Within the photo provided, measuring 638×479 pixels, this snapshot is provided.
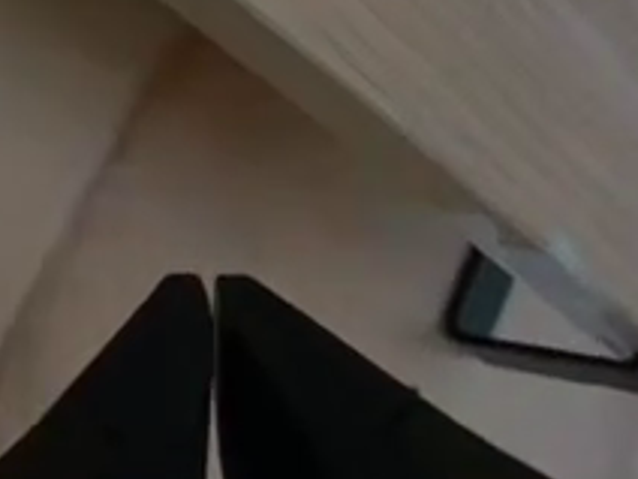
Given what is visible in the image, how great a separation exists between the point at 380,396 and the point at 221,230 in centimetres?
8.7

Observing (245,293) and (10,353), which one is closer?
(245,293)

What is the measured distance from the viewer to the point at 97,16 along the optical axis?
0.14m

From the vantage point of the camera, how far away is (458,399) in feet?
0.64

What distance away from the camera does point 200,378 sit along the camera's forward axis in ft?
0.26

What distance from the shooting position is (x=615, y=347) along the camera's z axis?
22.5 cm

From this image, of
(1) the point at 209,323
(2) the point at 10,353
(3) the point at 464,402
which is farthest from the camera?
(3) the point at 464,402

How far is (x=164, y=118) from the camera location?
153 millimetres

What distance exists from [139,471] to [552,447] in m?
0.16

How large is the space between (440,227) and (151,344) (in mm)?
115

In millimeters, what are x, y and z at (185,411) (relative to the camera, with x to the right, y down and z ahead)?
(-10, 13, 72)

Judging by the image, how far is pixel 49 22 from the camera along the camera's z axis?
140 millimetres

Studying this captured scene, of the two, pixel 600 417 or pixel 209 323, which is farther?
pixel 600 417

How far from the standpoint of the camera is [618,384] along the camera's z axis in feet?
0.74

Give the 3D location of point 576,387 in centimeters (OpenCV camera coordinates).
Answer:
(5.1, 3.0, 21.7)

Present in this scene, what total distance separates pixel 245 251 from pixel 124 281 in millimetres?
23

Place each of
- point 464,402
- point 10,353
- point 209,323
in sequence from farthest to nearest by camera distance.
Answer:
point 464,402 → point 10,353 → point 209,323

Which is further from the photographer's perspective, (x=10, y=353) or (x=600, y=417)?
(x=600, y=417)

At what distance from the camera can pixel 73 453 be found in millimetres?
64

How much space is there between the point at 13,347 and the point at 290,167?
2.25 inches

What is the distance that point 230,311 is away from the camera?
9.2 centimetres

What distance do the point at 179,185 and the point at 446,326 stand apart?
0.06 meters

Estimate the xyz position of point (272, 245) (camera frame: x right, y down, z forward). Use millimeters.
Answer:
(-8, 1, 168)
